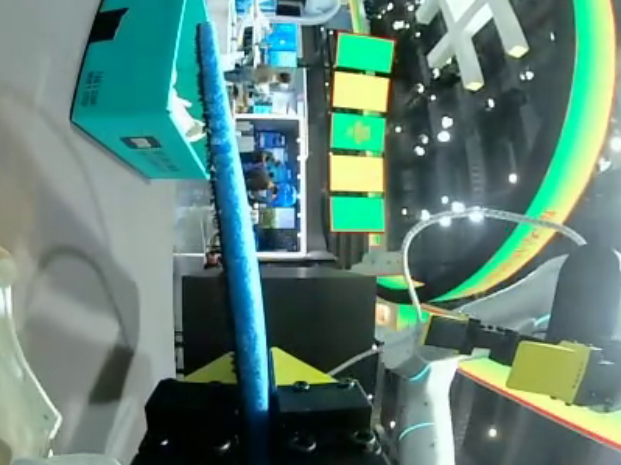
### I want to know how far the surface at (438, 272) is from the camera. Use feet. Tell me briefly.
About 19.3 ft from the camera.

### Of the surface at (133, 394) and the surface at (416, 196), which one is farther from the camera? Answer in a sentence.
The surface at (416, 196) lies farther out.

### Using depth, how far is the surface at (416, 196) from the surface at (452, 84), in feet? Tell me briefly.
~8.1 ft

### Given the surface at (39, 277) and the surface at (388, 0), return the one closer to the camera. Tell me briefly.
the surface at (39, 277)

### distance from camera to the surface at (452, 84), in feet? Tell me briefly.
Estimated at 17.9 ft.

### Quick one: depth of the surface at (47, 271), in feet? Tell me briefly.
Close to 0.9 ft.

